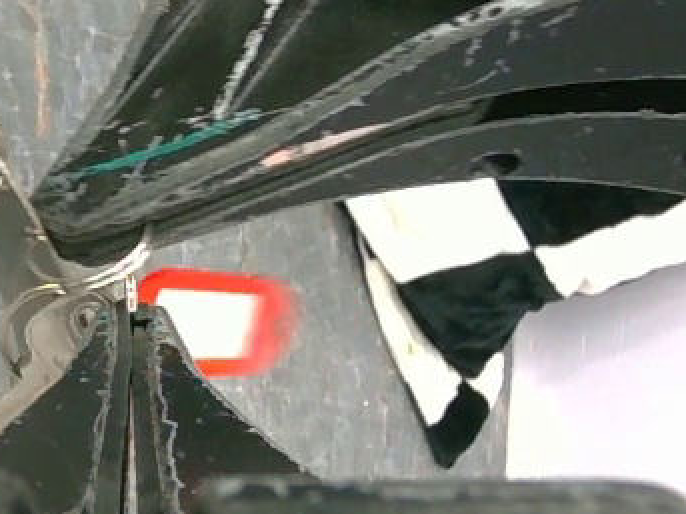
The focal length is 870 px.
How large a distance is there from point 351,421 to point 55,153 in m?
0.315

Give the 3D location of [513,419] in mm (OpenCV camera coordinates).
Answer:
(152, 151, 874)

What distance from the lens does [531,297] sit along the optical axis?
0.709m

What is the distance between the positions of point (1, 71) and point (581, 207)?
1.328ft

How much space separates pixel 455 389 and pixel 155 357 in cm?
67.8

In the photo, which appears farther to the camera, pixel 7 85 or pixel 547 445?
pixel 547 445

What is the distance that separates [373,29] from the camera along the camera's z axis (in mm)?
154

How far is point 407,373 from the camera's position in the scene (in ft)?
2.416

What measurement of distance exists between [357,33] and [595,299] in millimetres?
773

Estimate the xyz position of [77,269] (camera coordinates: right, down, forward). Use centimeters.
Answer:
(-4.8, 0.2, 15.0)

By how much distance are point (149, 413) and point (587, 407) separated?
0.800 meters

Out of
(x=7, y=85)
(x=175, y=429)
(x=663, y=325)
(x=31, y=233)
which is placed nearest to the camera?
(x=175, y=429)

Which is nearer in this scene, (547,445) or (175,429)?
(175,429)

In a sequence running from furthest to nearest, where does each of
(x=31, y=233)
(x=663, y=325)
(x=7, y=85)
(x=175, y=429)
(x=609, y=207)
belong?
(x=663, y=325) → (x=609, y=207) → (x=7, y=85) → (x=31, y=233) → (x=175, y=429)

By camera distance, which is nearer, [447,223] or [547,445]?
[447,223]

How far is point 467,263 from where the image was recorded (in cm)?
68.4

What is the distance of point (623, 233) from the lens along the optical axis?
0.669 metres

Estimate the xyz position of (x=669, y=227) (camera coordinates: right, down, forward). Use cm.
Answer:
(22.1, -2.2, 67.3)

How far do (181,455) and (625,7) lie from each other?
0.301 ft

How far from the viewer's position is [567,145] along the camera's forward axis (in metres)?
0.159

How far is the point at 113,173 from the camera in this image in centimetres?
14.7

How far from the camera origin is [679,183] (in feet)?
0.538

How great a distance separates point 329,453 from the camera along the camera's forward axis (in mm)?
661
